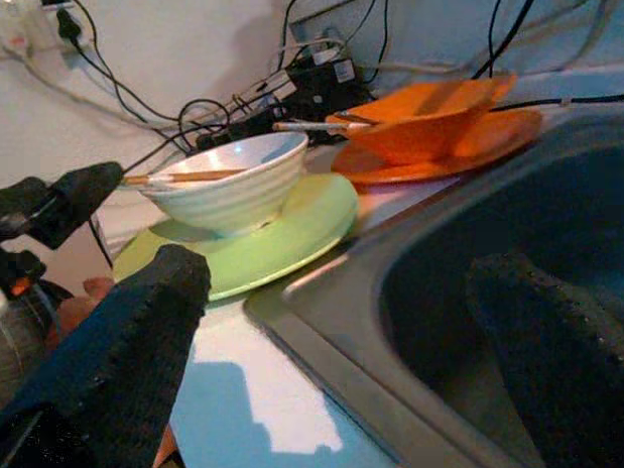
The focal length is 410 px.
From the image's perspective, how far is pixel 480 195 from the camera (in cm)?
35.6

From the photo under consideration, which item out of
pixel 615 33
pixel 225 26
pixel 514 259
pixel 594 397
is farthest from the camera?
pixel 225 26

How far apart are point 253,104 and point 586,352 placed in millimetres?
835

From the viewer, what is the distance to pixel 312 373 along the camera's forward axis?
21.1 centimetres

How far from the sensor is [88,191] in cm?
28.5

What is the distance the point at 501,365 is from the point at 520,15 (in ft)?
1.580

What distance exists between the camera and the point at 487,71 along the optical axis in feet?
1.818

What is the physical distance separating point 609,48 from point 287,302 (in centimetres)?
47.9

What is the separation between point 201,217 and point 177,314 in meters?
0.282

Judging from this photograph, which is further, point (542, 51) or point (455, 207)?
point (542, 51)

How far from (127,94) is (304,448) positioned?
0.804 m

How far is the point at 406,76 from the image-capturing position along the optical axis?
0.702 m

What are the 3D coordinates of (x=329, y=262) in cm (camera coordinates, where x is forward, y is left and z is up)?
(30.7, -1.3, -2.2)

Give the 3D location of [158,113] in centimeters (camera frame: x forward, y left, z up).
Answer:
(82.9, 31.5, 24.9)

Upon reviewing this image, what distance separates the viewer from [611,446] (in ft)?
0.200

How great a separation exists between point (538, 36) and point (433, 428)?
1.757ft

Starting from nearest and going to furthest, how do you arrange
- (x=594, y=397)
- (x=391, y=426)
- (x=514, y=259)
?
(x=594, y=397)
(x=514, y=259)
(x=391, y=426)

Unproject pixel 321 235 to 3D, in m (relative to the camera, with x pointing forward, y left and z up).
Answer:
(0.331, -0.008, -0.001)

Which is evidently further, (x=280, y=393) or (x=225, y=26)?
(x=225, y=26)

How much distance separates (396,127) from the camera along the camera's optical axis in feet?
1.270

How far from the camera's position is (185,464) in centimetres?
18.4

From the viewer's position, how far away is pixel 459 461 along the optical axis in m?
0.147
